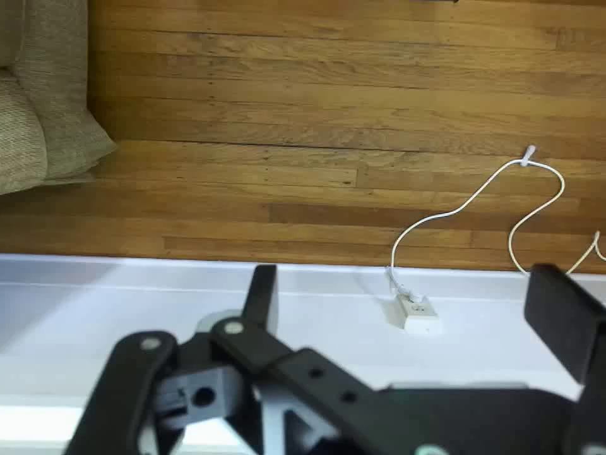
How far away does the spot at pixel x=492, y=109 sit from the point where this was shot, in cm? Roughly is fine. Answer in JSON.
Answer:
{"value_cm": 114}
Give the pixel coordinates of the wall outlet. Answer in JSON.
Answer:
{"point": [418, 313]}
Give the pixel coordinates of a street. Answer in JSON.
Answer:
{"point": null}
